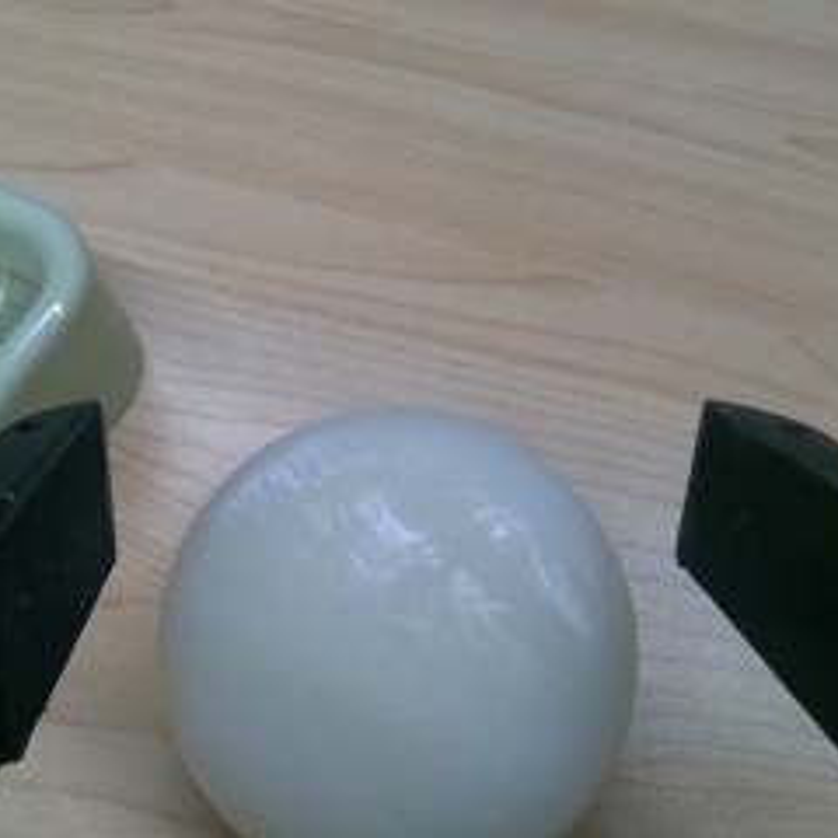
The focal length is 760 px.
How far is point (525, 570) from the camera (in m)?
0.10
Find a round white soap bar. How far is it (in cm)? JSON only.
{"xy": [399, 640], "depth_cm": 9.4}
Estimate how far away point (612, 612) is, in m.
0.10
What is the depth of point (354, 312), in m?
0.17
